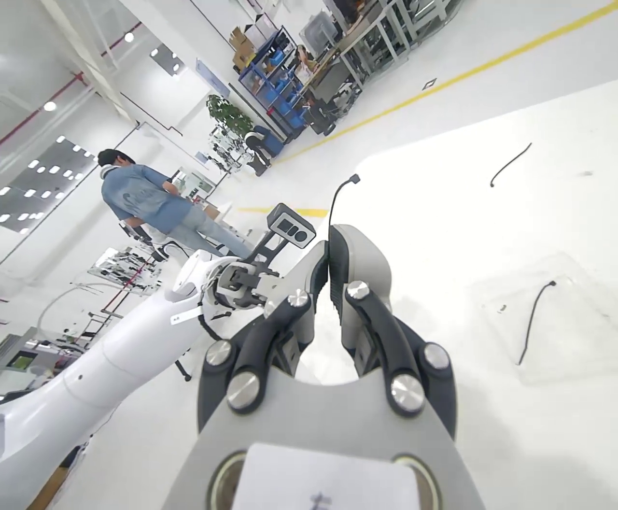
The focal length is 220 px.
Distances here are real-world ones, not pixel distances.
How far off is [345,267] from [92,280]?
6.52 m

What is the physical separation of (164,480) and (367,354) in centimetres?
241.9

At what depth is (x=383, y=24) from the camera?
3.03 metres

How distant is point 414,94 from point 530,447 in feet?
9.34

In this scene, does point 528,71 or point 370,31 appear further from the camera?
point 370,31

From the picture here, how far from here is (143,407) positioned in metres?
2.32

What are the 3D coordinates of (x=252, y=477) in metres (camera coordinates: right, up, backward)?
(-0.015, -0.049, -0.044)

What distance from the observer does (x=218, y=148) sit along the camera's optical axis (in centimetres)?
567.2

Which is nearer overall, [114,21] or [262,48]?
[262,48]

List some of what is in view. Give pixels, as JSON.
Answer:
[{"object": "shallow clear tray", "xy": [580, 347]}, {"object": "black zip tie", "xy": [331, 217]}]

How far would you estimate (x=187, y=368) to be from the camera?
2215 millimetres

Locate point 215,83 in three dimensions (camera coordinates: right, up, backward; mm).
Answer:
(-2265, 3123, -4329)

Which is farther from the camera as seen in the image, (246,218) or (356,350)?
(246,218)

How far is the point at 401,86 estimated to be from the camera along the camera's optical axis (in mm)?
2668

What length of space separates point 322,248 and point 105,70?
7368 millimetres

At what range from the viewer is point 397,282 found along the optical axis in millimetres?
372

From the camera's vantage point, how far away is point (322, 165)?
295.5 centimetres

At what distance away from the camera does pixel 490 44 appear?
1895 millimetres
